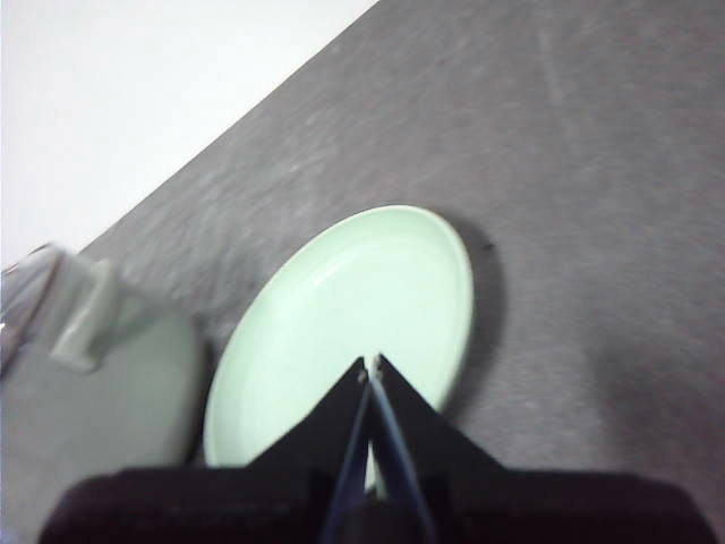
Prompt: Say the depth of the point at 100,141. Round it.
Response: 0.85 meters, roughly.

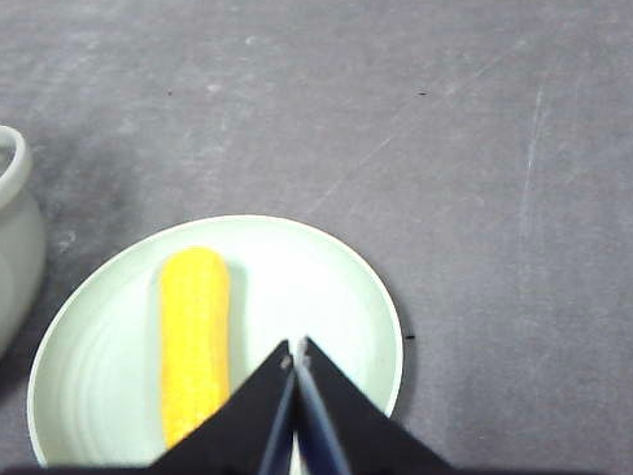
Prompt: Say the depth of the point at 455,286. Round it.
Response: 0.36 meters, roughly.

